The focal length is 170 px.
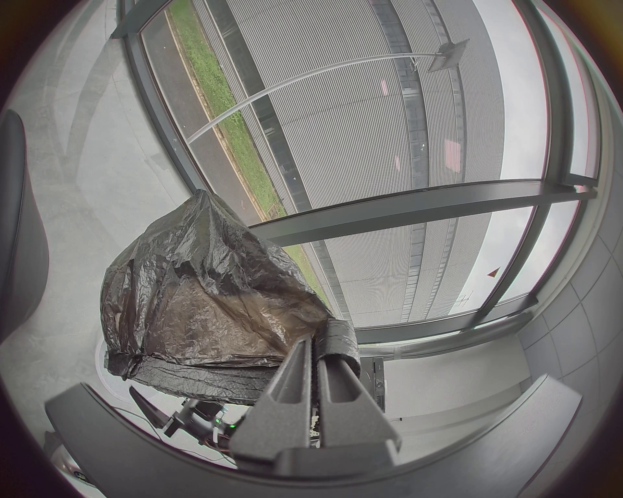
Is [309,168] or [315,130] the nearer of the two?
[315,130]

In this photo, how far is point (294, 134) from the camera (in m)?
0.597

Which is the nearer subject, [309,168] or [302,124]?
[302,124]

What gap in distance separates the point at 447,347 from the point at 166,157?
9.575 ft

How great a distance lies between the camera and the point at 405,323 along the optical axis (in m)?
1.514

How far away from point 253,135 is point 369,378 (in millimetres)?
2166

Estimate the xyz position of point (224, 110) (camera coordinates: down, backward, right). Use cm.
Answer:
(-63.5, -57.6, -39.8)

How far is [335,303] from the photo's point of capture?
4.516ft

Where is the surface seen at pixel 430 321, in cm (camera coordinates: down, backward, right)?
(78.6, -151.8, 130.3)

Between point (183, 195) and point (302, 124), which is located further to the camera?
point (183, 195)

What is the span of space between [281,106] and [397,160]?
53.9 centimetres

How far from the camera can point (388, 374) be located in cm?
153.2

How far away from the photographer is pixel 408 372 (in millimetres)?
1476

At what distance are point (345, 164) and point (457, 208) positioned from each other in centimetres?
50.2

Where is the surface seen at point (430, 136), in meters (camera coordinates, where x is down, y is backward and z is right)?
(-0.474, -0.531, 0.502)

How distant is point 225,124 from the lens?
61.6 cm

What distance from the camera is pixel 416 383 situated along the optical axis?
135.5 cm

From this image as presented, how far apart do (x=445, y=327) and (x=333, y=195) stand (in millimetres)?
1864

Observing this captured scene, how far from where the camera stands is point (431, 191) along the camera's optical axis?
631 millimetres

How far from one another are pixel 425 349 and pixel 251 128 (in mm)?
2506

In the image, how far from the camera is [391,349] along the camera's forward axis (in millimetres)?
1680
